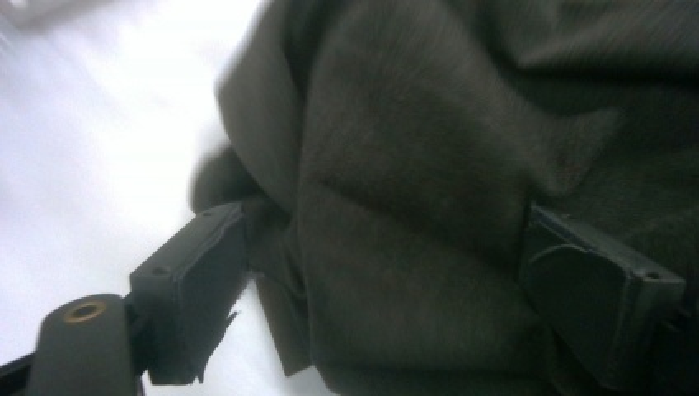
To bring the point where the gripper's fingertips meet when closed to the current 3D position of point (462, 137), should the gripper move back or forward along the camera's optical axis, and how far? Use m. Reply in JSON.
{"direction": "back", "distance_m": 0.021}

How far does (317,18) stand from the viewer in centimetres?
11.3

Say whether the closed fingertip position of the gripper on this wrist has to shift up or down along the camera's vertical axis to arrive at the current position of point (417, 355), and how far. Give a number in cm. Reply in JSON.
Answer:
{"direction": "down", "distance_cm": 3.3}

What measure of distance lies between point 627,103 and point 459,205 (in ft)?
0.158

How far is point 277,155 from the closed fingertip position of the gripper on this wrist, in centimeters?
4.4

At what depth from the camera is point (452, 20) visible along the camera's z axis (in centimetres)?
9.5

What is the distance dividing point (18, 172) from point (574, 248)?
0.833ft

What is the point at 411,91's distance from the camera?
9.5 cm

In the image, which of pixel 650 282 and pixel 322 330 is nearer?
pixel 650 282

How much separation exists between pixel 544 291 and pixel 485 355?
2.1cm

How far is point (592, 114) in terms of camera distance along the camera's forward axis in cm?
9.1

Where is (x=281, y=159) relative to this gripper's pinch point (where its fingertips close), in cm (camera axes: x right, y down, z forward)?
(-3.3, -2.0, 1.6)

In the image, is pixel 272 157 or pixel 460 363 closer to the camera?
pixel 460 363

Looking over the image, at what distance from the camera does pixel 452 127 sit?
0.303 feet

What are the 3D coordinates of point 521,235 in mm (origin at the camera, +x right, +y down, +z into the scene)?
(45, 10, 92)

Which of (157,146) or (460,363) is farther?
(157,146)

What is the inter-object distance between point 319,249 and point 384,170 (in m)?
0.028

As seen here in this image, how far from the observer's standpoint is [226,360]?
0.153 meters

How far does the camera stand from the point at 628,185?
88 mm

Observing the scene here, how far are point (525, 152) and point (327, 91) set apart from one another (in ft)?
0.182

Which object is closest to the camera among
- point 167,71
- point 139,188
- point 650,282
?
point 650,282

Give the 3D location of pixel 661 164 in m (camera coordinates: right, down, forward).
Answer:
(0.076, -0.008, 0.086)

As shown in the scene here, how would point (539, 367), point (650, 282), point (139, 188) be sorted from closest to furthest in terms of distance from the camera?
1. point (650, 282)
2. point (539, 367)
3. point (139, 188)

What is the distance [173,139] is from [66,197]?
0.061 meters

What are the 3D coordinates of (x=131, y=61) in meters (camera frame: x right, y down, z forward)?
(-0.140, -0.088, 0.229)

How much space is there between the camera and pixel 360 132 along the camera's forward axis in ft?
0.319

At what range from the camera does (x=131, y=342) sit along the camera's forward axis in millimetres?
54
